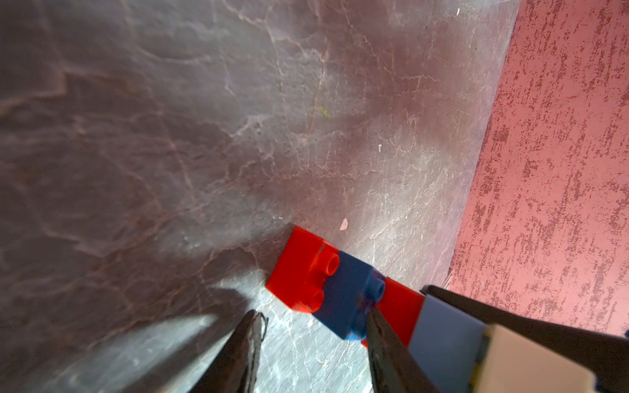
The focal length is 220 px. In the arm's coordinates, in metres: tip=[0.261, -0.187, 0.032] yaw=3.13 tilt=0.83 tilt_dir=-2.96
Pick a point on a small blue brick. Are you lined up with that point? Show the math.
Small blue brick: pixel (354, 287)
Where the gripper would land if lowered vertically: (307, 316)
Offset right in the picture ≈ 0.018 m
Offset up in the picture ≈ 0.011 m
Picture right, in the arm's axes = (cos(yaw), sin(yaw)) = (cos(3.13), sin(3.13)) = (-1.000, 0.012)
Picture up, in the arm's axes = (-sin(yaw), cos(yaw)) = (-0.012, -1.000)
Move = offset right * picture right + offset up * picture up = 0.018 * (-1.000, 0.012) + 0.011 * (-0.012, -1.000) = (-0.018, -0.011) m
Goal = tip + move = (0.261, -0.187) + (-0.018, -0.011) = (0.243, -0.198) m
Length of the move = sqrt((-0.018)^2 + (-0.011)^2) = 0.021 m
Lined up (within 0.02 m)? 0.021 >= 0.02, so no
